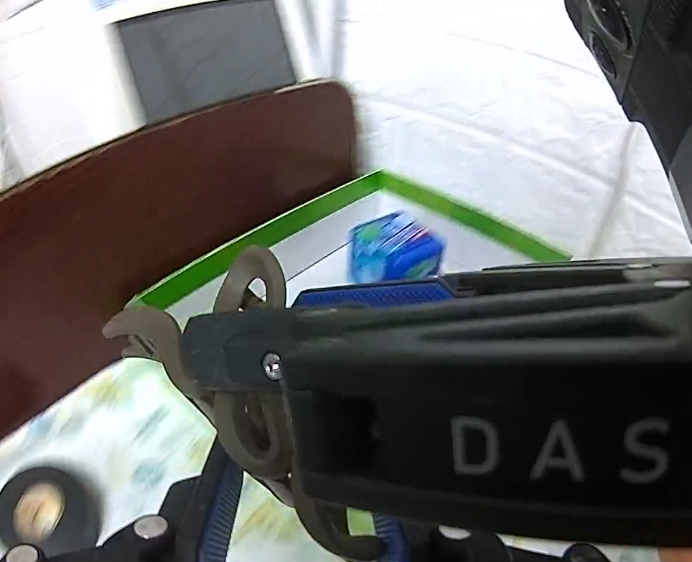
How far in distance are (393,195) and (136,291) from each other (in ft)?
0.874

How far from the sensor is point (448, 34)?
0.320 meters

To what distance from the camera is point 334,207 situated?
1.323 feet

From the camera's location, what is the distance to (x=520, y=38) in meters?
0.284

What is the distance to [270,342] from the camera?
0.082 meters

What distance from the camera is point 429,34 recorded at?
1.081ft

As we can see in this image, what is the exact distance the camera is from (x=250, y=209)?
336 mm

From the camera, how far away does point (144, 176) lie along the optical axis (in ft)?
0.829

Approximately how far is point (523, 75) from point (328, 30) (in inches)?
7.19

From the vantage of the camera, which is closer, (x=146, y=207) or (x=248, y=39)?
(x=146, y=207)

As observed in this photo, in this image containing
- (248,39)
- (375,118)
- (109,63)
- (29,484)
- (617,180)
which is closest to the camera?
(29,484)

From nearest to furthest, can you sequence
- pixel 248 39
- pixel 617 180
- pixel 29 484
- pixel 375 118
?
1. pixel 29 484
2. pixel 617 180
3. pixel 248 39
4. pixel 375 118

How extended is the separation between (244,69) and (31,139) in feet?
0.913

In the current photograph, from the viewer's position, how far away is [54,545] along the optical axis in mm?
175

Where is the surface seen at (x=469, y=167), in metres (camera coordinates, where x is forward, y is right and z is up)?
(0.373, 0.110, 0.102)

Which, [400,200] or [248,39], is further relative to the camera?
[400,200]

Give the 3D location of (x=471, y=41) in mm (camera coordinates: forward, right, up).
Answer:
(311, 105, 197)

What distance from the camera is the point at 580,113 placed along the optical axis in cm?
28.4

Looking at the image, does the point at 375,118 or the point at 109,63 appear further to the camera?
the point at 375,118

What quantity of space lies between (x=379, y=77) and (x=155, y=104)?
0.207 meters

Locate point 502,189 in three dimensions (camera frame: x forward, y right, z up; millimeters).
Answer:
(361, 136, 82)

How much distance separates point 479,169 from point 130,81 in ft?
0.944

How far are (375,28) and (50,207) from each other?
1.015 feet
